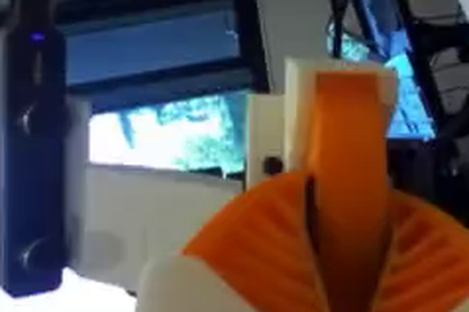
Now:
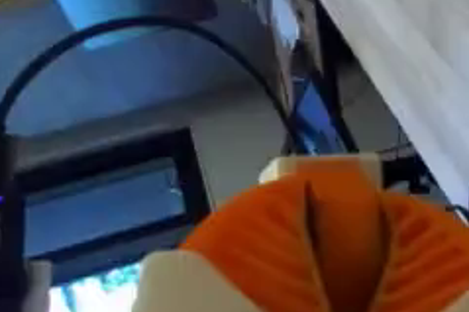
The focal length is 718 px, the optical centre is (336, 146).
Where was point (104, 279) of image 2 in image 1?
[160, 112]
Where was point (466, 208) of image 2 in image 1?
out of view
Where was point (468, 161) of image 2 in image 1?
out of view
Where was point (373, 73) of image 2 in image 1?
out of view
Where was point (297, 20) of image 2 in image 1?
out of view
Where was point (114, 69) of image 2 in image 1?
out of view
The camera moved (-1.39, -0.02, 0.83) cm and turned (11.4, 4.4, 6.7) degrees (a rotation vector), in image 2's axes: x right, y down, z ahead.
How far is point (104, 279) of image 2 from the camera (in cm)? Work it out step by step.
Same point in image 1: (160, 112)
Lens distortion: small
Corrected for the turn = (160, 112) rotated by (-11.4, -4.4, -6.7) degrees = (103, 281)
Disparity in y = 281 - 279 = 2 px, too small to triangulate
Estimated depth ≈ 334.8 cm
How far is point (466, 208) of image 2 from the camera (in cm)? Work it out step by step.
Same point in image 1: out of view, so can't triangulate
Estimated depth ≈ 53.2 cm
